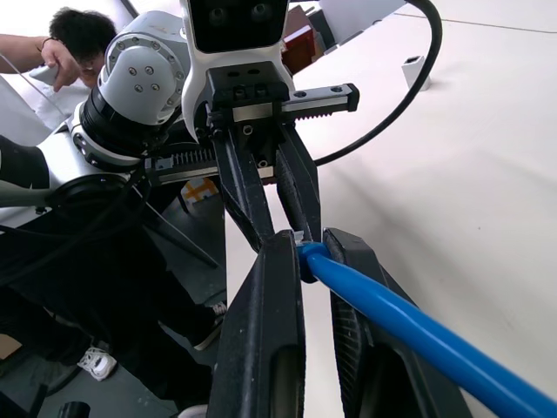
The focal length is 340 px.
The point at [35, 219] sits 28.3 centimetres from the camera.
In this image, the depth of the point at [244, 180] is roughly 12.9 centimetres.
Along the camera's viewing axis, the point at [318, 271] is 7.7 centimetres out.
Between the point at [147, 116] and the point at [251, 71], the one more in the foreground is the point at [251, 71].
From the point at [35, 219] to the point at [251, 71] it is 23.8 centimetres.
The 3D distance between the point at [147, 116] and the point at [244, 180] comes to 14.4 centimetres.
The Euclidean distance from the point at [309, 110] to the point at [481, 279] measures 13.5 centimetres.
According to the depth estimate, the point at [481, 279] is 19.1 centimetres from the camera.
